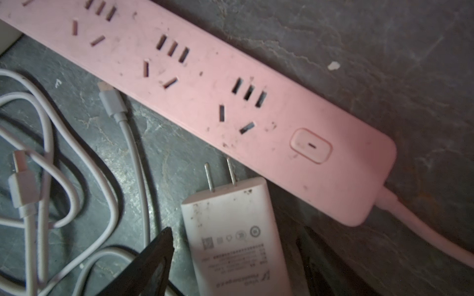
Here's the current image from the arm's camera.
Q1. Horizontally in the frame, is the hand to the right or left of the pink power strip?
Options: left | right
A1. left

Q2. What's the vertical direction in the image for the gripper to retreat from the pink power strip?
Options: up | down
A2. down

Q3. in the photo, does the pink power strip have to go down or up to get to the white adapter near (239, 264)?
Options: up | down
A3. down

